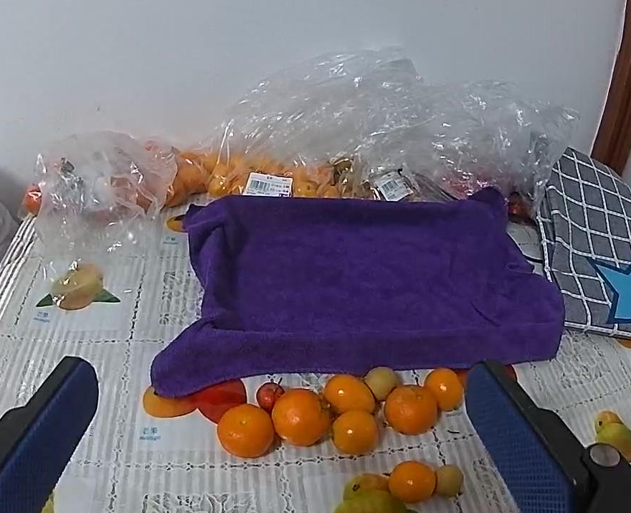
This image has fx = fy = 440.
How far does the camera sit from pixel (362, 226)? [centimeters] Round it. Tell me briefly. Maybe 53 cm.
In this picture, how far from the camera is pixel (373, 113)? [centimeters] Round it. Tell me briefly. About 58 cm.
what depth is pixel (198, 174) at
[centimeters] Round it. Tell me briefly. 56 cm or so.
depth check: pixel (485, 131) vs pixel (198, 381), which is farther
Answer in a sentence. It would be pixel (485, 131).
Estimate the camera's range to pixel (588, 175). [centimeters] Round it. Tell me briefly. Somewhere near 57 cm.
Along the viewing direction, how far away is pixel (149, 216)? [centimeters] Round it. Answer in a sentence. It's about 48 cm away.
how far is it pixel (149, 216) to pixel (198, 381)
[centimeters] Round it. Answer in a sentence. That's roughly 23 cm.
